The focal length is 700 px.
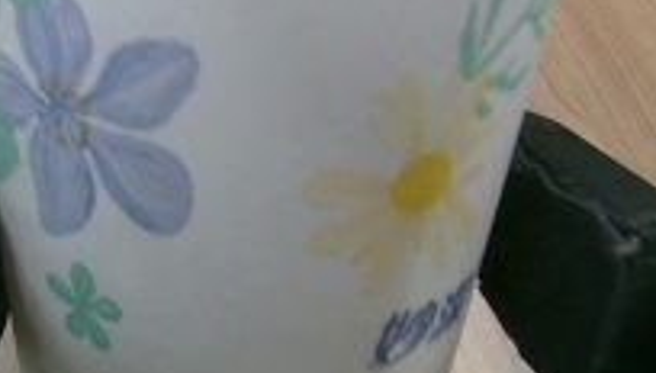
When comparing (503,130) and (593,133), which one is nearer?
(503,130)

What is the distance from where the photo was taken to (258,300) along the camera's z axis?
6.6 centimetres

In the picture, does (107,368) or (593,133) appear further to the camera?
(593,133)

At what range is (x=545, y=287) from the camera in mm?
81

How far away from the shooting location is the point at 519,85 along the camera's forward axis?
69 mm

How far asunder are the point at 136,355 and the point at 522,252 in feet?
0.14

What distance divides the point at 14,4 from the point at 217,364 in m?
0.04

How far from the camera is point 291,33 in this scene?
0.05 m

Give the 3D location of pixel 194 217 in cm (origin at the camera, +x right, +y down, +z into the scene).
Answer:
(-1.2, 0.3, 6.1)

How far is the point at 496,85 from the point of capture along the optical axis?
6.5 cm

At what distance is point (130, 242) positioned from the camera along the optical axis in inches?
2.48

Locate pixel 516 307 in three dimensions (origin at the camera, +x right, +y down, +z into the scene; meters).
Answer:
(0.021, 0.013, 0.088)

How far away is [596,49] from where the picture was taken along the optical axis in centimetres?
26.7

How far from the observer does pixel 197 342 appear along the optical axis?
0.223 feet

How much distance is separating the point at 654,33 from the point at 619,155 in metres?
0.06

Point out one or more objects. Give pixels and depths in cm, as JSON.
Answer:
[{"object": "flowered cup", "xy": [262, 49], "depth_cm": 5.4}]

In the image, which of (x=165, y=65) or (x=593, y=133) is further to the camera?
(x=593, y=133)
